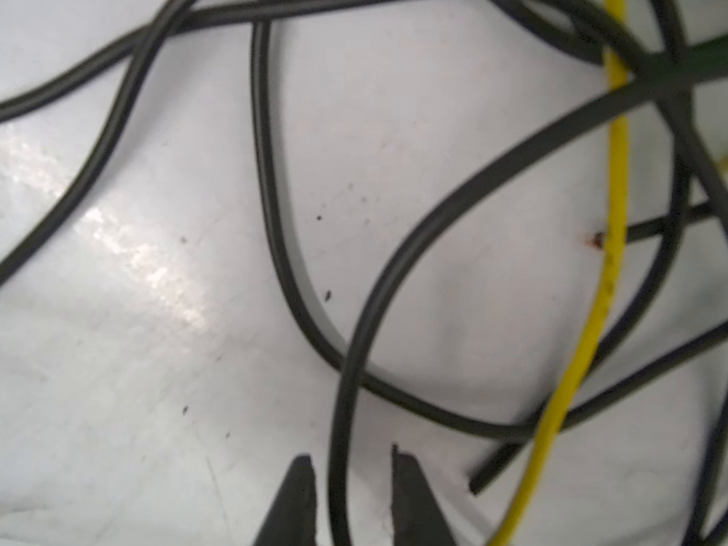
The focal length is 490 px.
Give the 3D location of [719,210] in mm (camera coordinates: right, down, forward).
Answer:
(64, -11, 90)

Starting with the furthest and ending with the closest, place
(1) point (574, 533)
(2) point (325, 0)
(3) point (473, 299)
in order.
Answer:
(1) point (574, 533) > (3) point (473, 299) > (2) point (325, 0)

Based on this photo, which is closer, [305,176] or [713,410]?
[305,176]

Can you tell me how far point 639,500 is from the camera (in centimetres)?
12.6

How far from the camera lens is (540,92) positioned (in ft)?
0.297

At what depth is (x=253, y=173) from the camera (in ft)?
0.302

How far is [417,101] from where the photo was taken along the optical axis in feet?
0.294

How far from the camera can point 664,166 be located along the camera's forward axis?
9.7cm

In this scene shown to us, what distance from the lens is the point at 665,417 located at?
11.8 cm

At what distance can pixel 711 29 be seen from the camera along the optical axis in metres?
0.089

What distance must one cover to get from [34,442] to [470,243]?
0.330ft

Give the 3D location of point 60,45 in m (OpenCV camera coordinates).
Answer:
(-0.054, -0.037, 0.082)

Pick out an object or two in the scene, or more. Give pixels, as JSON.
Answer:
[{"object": "black cable", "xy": [336, 454]}]

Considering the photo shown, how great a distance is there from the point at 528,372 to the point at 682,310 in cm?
3.5

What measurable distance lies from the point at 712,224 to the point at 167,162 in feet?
0.360

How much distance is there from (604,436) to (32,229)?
128 millimetres

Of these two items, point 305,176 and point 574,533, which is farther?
point 574,533

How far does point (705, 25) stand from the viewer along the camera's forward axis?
89 millimetres
